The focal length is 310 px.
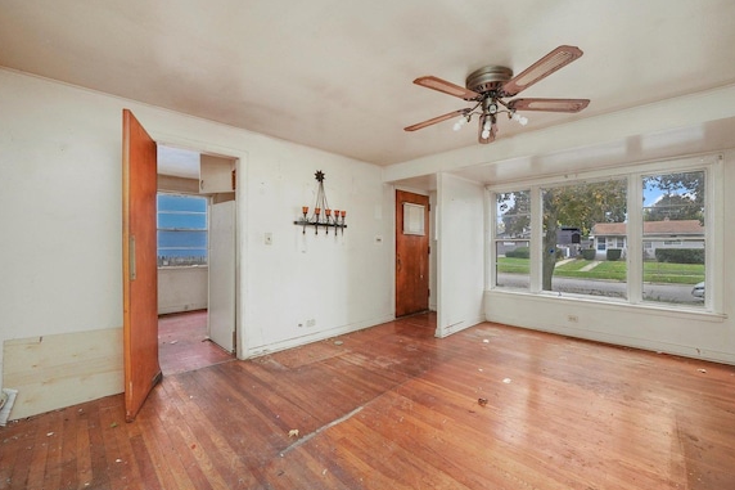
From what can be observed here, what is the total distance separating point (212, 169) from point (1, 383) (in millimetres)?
2609

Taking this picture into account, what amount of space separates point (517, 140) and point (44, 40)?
4043 mm

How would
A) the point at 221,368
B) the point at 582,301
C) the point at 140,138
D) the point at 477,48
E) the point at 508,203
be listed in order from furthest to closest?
the point at 508,203, the point at 582,301, the point at 221,368, the point at 140,138, the point at 477,48

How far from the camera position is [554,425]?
2.17m

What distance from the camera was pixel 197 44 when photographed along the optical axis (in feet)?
6.46

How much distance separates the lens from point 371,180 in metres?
4.86

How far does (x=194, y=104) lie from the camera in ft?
9.31

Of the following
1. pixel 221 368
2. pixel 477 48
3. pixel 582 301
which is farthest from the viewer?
pixel 582 301

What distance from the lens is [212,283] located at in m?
4.06

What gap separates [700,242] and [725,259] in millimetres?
286

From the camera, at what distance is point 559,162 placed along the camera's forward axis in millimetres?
3739

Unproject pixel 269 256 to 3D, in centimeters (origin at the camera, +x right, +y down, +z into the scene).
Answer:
(-116, 14, 368)

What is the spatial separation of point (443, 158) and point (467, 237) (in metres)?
1.27

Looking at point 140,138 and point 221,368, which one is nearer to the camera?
point 140,138

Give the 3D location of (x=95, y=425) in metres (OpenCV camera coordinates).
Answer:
(-1.93, 1.28, 2.22)

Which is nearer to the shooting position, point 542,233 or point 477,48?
point 477,48

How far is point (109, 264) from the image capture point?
2661 millimetres

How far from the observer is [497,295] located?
195 inches

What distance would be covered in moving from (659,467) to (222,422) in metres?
2.77

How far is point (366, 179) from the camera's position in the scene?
479 cm

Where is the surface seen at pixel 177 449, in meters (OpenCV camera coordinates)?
(-1.18, 1.28, 1.94)

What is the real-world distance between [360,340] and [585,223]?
350 cm

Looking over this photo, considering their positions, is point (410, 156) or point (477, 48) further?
point (410, 156)
